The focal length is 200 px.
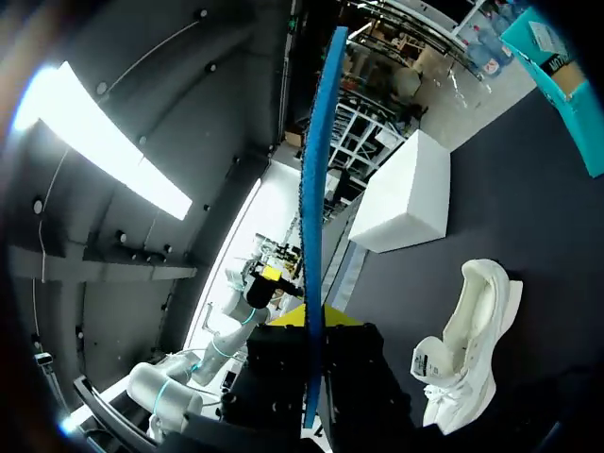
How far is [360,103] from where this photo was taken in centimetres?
266.0

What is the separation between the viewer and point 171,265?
3094 millimetres

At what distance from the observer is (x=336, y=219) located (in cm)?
201.7

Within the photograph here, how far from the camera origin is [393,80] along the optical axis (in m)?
3.57

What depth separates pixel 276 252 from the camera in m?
1.66

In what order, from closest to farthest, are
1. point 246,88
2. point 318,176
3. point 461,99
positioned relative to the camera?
1. point 318,176
2. point 461,99
3. point 246,88

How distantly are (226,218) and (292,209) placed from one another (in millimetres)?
1704

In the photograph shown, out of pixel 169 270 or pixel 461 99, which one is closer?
pixel 461 99

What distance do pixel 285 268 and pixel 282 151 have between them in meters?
3.18

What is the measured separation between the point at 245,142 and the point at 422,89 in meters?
4.55

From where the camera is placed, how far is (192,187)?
3.39 meters

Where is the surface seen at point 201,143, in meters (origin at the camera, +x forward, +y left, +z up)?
(2.936, 2.102, 1.621)

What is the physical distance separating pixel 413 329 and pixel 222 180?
511.6 cm

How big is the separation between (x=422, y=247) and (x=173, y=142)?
329.7 centimetres

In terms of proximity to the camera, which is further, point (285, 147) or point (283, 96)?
point (285, 147)

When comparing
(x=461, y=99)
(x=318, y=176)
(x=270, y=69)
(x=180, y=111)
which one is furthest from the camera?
(x=270, y=69)

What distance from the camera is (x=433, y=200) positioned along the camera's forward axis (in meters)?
0.43

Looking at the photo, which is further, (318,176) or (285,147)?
(285,147)

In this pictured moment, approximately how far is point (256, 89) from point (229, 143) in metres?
1.48

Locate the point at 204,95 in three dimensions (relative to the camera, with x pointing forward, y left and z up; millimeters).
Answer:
(2205, 1765, 2156)

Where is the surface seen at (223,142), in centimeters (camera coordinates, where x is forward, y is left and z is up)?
(364.3, 201.0, 193.2)

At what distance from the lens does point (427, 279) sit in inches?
16.89

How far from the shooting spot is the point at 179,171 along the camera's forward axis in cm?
272.4
